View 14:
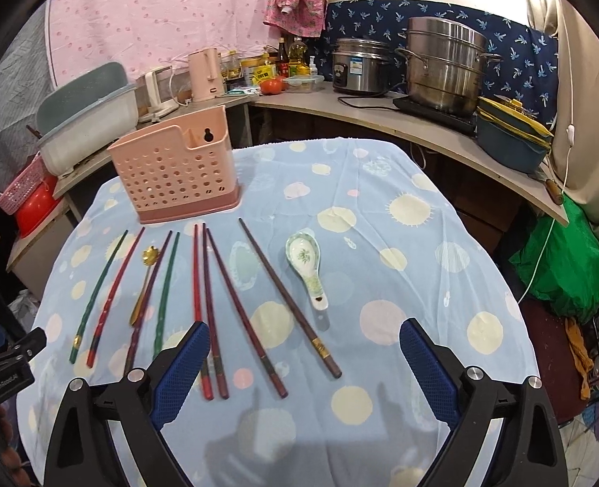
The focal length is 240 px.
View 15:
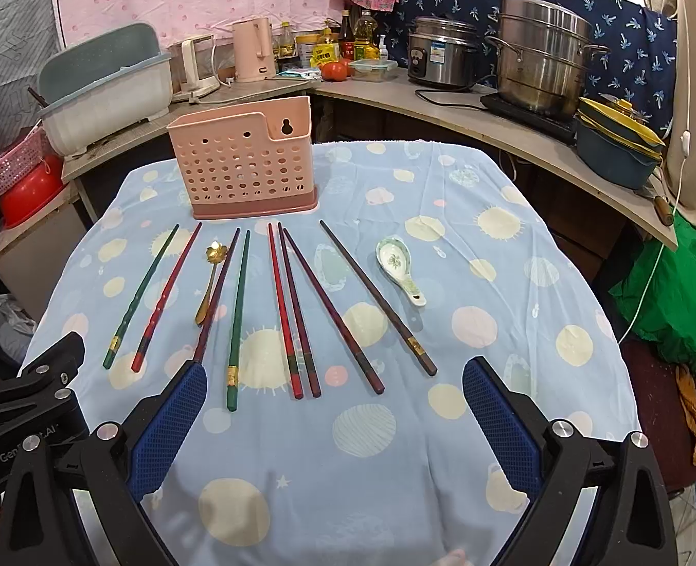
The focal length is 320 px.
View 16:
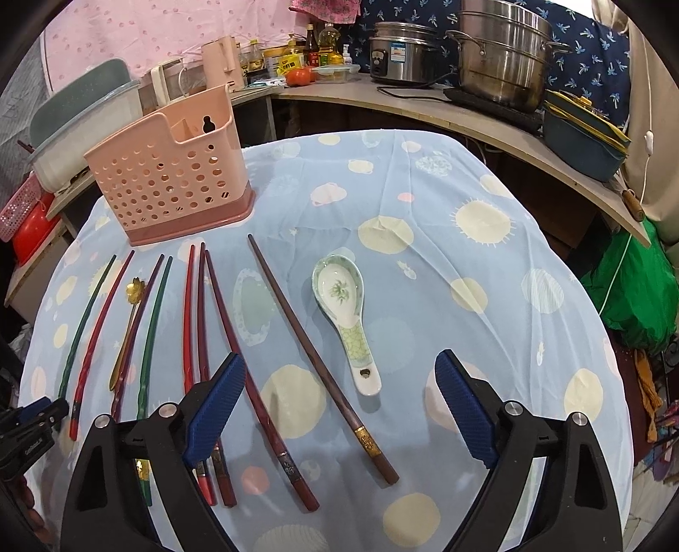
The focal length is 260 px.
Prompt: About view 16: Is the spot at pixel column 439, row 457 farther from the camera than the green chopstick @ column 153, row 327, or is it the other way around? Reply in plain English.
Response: The green chopstick @ column 153, row 327, by depth.

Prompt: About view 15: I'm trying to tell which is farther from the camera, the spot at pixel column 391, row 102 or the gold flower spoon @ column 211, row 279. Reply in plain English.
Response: The spot at pixel column 391, row 102 is further away.

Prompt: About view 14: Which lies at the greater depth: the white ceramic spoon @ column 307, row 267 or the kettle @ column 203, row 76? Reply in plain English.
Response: Probably the kettle.

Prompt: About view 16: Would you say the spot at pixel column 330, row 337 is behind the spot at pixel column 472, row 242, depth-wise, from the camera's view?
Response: no

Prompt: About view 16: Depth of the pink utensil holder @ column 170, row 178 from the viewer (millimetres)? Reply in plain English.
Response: Its depth is about 212 millimetres.

